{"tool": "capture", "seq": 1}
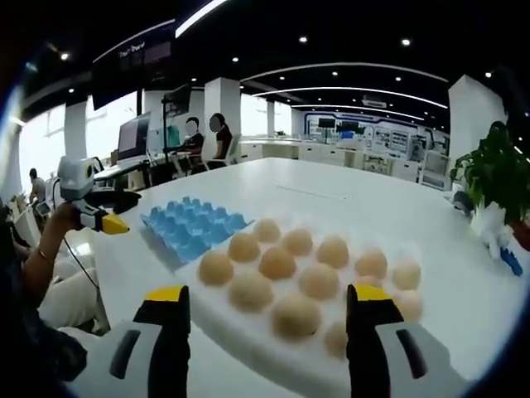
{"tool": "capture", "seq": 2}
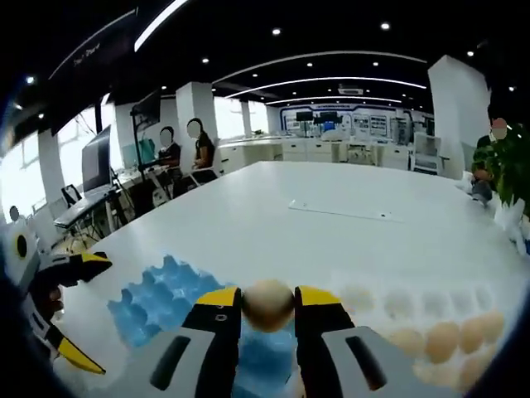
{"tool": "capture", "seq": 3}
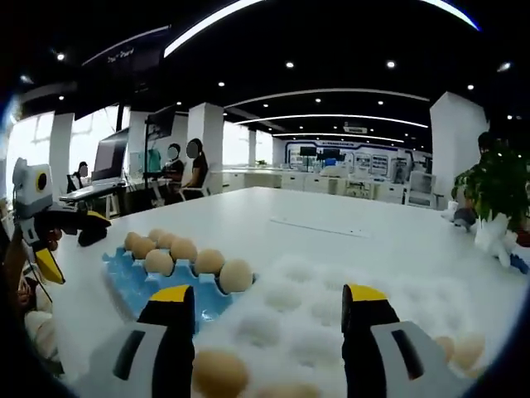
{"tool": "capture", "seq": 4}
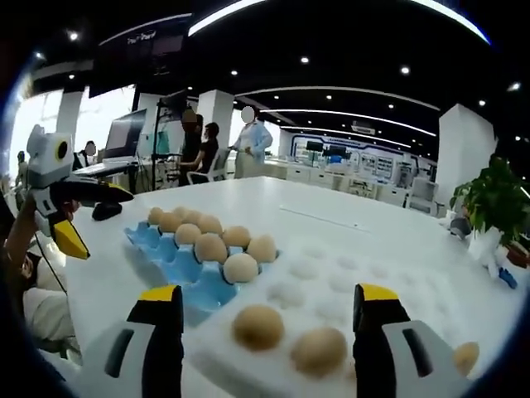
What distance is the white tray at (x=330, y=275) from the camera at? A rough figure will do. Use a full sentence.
The camera's distance to the white tray at (x=330, y=275) comes out to 20 cm.

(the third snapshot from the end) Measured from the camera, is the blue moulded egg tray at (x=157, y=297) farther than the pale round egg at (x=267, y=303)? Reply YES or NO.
YES

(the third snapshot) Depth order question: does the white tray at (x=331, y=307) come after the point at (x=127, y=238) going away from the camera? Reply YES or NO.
NO

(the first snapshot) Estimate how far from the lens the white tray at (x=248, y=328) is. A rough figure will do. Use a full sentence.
The camera sees the white tray at (x=248, y=328) at a depth of 13 cm.

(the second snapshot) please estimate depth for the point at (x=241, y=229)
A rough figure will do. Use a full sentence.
The point at (x=241, y=229) has a depth from the camera of 37 cm.

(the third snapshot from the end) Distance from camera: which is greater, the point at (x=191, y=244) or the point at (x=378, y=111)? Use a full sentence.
As for the point at (x=191, y=244) and the point at (x=378, y=111), the farther away is the point at (x=378, y=111).

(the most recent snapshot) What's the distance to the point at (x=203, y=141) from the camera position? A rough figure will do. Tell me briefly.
The depth of the point at (x=203, y=141) is 210 cm.

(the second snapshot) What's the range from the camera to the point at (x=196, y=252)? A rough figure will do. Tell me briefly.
The point at (x=196, y=252) sits 31 cm from the camera.

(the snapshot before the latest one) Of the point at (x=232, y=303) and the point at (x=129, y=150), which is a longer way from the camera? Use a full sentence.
Between the point at (x=232, y=303) and the point at (x=129, y=150), the greater distance from the camera belongs to the point at (x=129, y=150).

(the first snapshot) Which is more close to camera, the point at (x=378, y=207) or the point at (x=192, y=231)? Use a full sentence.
Of the point at (x=378, y=207) and the point at (x=192, y=231), nearest the camera position is the point at (x=192, y=231).

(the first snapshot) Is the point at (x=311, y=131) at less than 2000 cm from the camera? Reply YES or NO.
YES

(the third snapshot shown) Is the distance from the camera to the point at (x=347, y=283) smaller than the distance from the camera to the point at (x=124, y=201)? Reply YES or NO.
YES

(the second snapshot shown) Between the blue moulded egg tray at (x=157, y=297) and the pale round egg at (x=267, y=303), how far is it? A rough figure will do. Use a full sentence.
The pale round egg at (x=267, y=303) and the blue moulded egg tray at (x=157, y=297) sit about 17 cm from each other.

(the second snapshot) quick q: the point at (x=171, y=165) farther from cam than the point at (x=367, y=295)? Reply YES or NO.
YES

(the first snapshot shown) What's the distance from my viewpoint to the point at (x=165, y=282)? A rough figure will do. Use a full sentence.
Looking through the camera, the point at (x=165, y=282) is about 20 cm away.

